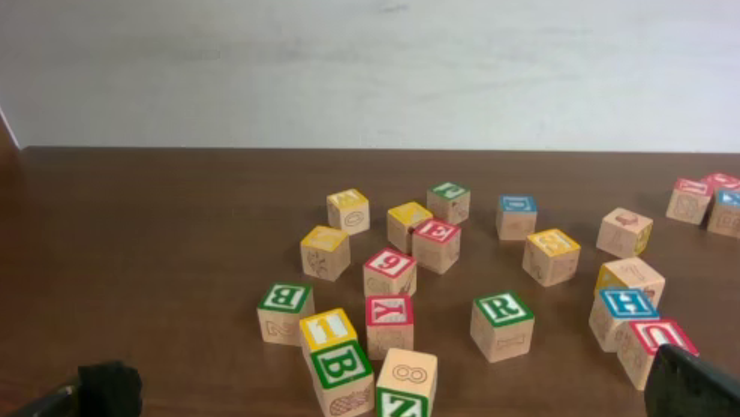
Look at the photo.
The distance separating the yellow-faced cube near (325, 243) from the fingertips is 11.8 inches.
